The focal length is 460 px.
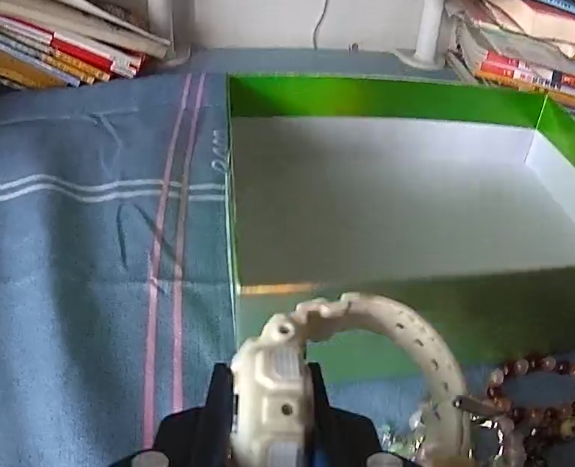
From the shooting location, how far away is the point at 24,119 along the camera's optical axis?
0.414 metres

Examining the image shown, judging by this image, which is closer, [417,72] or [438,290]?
[438,290]

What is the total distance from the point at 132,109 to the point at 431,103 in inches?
10.87

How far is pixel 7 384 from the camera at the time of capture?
0.647ft

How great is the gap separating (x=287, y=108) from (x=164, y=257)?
0.142m

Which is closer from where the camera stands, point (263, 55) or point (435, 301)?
point (435, 301)

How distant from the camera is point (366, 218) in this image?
31.1 cm

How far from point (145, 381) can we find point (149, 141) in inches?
9.08

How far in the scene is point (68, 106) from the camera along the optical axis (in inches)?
16.77

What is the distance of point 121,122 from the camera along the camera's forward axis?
15.85 inches

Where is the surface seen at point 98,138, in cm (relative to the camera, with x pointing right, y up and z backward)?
(-16.7, 8.6, -38.2)

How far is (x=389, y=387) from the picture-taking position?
214 mm

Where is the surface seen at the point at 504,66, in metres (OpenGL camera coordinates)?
(0.245, 0.190, -0.457)

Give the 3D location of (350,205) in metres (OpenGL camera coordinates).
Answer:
(0.044, 0.020, -0.320)

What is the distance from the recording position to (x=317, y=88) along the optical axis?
1.059 feet

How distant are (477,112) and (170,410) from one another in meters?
0.316

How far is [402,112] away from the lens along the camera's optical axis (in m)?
0.343

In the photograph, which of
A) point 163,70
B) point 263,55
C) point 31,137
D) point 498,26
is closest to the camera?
point 31,137

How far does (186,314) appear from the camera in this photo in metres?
0.242

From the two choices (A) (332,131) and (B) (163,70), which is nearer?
(A) (332,131)

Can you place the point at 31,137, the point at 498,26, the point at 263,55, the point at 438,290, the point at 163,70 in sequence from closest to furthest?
the point at 438,290 → the point at 31,137 → the point at 498,26 → the point at 163,70 → the point at 263,55

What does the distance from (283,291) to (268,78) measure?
0.656 ft

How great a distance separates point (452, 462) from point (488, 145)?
32.7 cm
